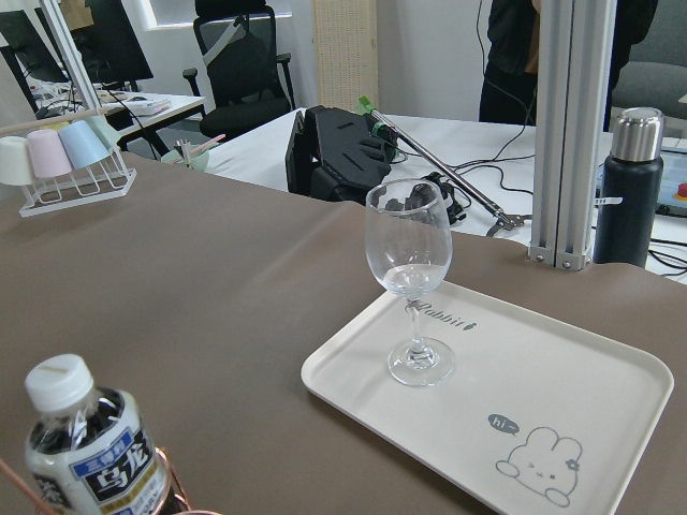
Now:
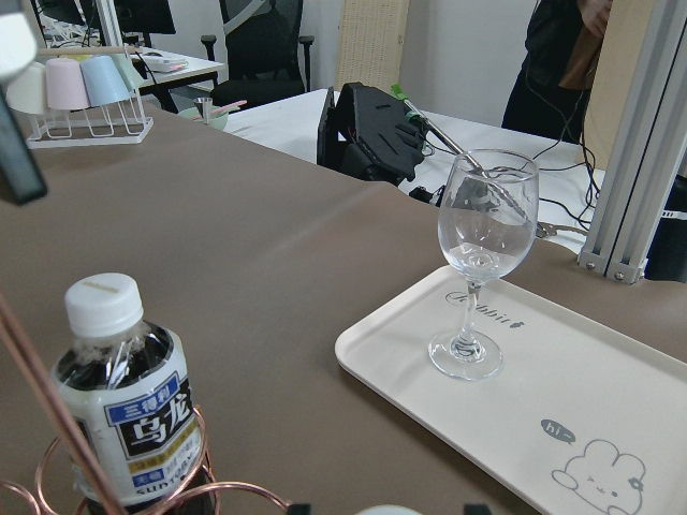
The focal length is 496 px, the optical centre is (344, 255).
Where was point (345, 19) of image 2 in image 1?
[317, 33]
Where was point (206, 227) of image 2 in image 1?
[188, 271]
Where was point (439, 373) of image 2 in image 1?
[398, 383]
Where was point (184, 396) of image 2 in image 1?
[139, 445]
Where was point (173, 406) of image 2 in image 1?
[130, 455]
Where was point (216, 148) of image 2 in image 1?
[196, 190]
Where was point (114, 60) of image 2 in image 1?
[89, 123]
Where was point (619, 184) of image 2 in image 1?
[549, 181]
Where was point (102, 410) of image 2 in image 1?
[68, 468]
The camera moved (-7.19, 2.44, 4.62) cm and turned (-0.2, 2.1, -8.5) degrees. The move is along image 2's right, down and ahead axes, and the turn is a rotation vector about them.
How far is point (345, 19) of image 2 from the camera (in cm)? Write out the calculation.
Match in image 1: (317, 33)
Lens distortion: small
Corrected for the turn = (317, 33) rotated by (0.2, -2.1, 8.5) degrees = (332, 28)
Disparity in x = 332 - 345 = -13 px
Pixels from centre = 332 - 344 = -12 px
Depth = (focal length * move right - pixels from centre * move ahead) / disparity = (496 * (-7.19) - (-12) * 4.62) / (-13) = (-3566.24 - (-55.44)) / (-13) = -3510.8 / (-13) = 270.1 cm
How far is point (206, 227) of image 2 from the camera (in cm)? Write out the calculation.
Match in image 1: (188, 271)
Lens distortion: small
Corrected for the turn = (188, 271) rotated by (0.2, -2.1, 8.5) degrees = (167, 245)
Disparity in x = 167 - 206 = -39 px
Pixels from centre = 167 - 344 = -177 px
Depth = (focal length * move right - pixels from centre * move ahead) / disparity = (496 * (-7.19) - (-177) * 4.62) / (-39) = (-3566.24 - (-817.74)) / (-39) = -2748.5 / (-39) = 70.5 cm
